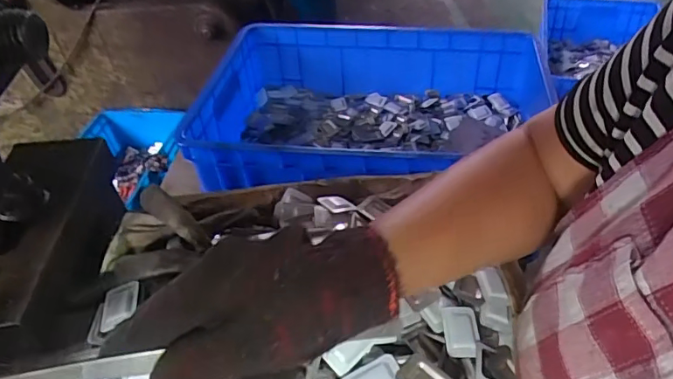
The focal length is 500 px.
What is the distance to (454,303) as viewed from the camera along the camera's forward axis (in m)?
0.40

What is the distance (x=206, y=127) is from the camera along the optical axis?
2.350 ft

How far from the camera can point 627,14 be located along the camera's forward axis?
4.772ft

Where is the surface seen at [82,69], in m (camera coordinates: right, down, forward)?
(-0.733, -0.350, 1.488)

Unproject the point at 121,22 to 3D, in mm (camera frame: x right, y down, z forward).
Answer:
(-574, -451, 1367)

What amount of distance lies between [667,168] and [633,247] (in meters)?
0.04

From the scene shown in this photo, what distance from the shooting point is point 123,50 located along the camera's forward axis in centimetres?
145.0

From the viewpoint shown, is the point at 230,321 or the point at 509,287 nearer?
the point at 230,321

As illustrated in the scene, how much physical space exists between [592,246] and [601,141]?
0.243 feet

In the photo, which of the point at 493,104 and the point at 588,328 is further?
the point at 493,104

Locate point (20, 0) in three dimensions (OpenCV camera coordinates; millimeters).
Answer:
(-810, -488, 1323)

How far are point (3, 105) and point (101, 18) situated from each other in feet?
1.52

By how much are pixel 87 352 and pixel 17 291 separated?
63 mm

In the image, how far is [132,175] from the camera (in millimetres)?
1439

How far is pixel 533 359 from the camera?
286 mm

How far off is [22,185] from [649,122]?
0.44 m

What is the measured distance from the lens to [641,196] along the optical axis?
24.7 cm

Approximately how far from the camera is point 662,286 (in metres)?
0.21

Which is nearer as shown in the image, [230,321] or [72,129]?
[230,321]

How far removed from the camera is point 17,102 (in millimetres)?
1553

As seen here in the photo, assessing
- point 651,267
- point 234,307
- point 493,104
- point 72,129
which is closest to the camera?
point 651,267

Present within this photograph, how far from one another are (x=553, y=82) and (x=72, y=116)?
4.674 feet

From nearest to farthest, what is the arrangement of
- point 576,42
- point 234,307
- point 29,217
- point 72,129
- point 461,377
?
point 234,307 → point 461,377 → point 29,217 → point 576,42 → point 72,129
